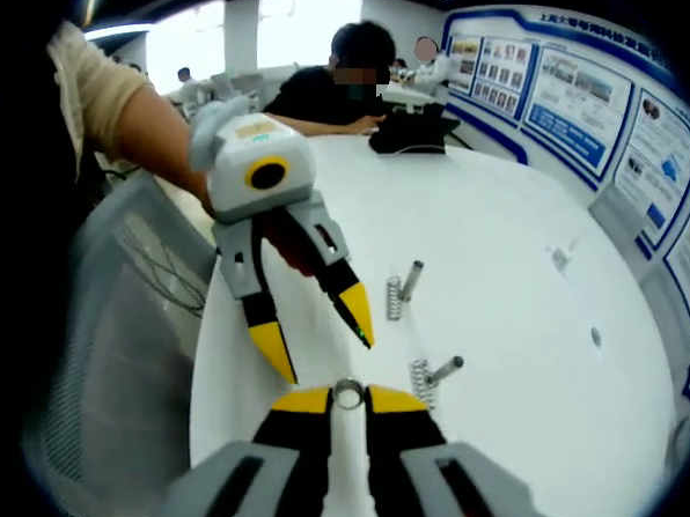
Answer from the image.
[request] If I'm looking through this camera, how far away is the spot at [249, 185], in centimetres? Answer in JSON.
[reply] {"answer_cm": 14.1}
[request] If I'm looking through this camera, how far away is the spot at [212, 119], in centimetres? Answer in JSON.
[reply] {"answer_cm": 12.1}
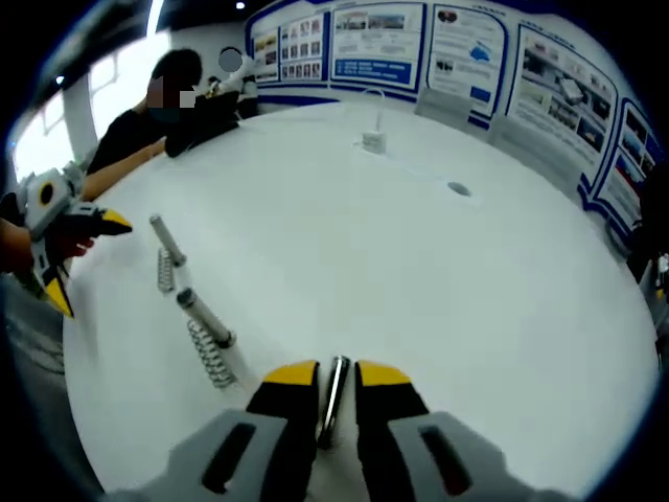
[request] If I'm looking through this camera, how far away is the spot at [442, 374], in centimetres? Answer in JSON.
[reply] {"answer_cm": 12.3}
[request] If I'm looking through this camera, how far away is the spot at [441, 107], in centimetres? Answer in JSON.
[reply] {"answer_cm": 129.6}
